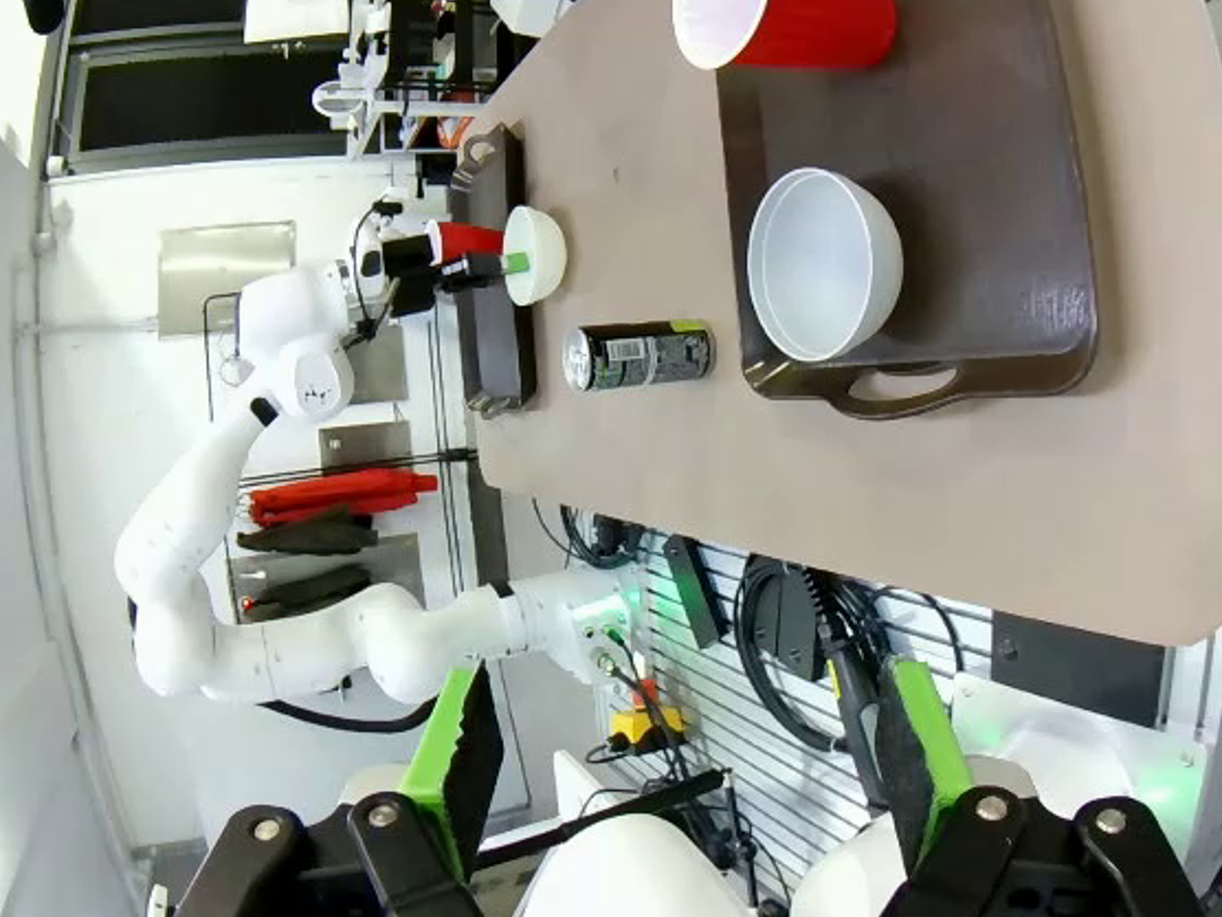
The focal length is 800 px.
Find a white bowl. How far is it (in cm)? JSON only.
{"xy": [825, 242], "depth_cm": 48.3}
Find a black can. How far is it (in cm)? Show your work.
Position in the image: (649, 352)
Endpoints: (563, 360), (712, 351)
Size in pixels = √((712 − 563)² + (360 − 351)²) = 149 px
Actual size ≈ 12.1 cm
Distance from the camera = focal length × actual size ÷ size in pixels = 800 × 12.1 ÷ 149 = 65.0 cm
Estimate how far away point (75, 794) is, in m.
3.159
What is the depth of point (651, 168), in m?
0.698
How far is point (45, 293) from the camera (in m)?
3.351
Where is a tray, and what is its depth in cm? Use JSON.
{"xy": [957, 130], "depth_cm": 40.1}
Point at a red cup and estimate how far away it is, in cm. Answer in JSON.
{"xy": [829, 5], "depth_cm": 37.9}
